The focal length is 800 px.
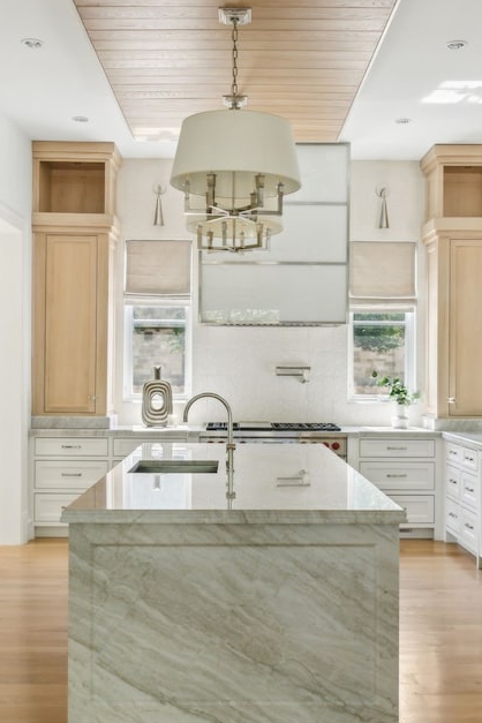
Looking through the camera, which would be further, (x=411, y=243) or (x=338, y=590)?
(x=411, y=243)

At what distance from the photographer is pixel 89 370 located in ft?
20.7

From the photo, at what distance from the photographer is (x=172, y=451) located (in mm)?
4181

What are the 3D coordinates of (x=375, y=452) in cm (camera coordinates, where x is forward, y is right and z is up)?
(613, 104, -70)

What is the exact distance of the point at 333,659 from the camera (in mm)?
2649

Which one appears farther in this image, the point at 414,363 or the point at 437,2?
the point at 414,363

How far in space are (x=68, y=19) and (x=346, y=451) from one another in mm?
3597

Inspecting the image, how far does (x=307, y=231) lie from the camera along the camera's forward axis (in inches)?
244

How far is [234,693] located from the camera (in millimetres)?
2646

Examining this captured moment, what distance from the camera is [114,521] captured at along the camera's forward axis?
260 cm

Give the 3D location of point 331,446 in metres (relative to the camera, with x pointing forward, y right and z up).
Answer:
(6.10, 0.69, -0.66)

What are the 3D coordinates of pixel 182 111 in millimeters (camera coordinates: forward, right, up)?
(4972, -361, 1550)

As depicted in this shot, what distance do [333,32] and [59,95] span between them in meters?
2.16

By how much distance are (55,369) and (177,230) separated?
5.13 ft

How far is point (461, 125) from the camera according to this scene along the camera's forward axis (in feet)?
19.0

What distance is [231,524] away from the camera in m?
2.63

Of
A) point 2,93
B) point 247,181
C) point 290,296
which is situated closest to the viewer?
point 247,181

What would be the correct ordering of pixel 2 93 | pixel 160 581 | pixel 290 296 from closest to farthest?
1. pixel 160 581
2. pixel 2 93
3. pixel 290 296

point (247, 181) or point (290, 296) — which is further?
point (290, 296)

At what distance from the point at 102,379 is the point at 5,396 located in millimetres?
757

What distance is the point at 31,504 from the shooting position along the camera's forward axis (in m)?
6.20

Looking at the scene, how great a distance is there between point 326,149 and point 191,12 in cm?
277

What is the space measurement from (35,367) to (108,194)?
59.1 inches
